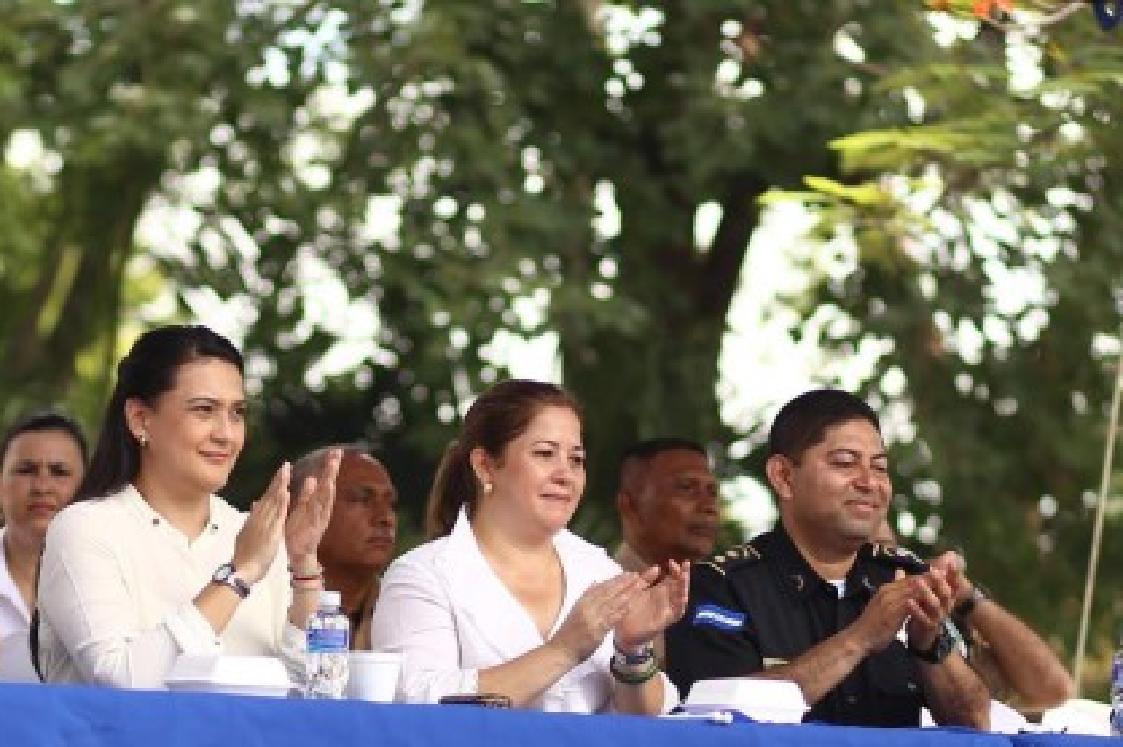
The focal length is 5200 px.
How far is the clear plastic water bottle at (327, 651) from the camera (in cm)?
783.6
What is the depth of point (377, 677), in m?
7.803
